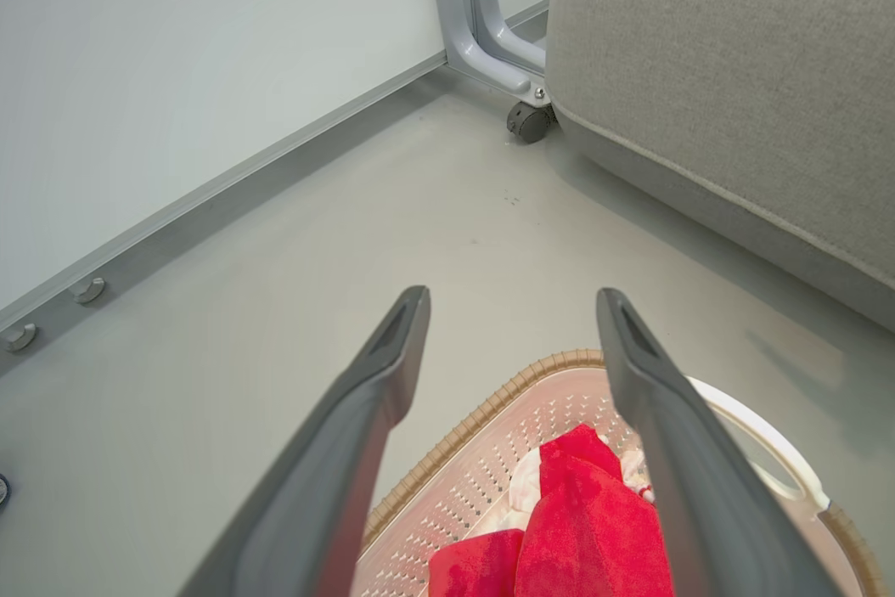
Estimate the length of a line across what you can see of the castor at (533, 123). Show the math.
Real span: about 6.0 cm
Edge pixels: (507, 120), (549, 126)
Apparent span = sqrt((549 - 507)^2 + (126 - 120)^2) = 42 px
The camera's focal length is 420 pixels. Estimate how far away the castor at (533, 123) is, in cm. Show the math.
Depth = focal length * real span / apparent span = 420 * 6.0 / 42 = 60.0 cm
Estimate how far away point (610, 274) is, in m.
0.459
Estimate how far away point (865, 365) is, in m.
0.383
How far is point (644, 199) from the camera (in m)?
0.520
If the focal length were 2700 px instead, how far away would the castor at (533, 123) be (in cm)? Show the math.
Depth = focal length * real span / apparent span = 2700 * 6.0 / 42 = 385.7 cm
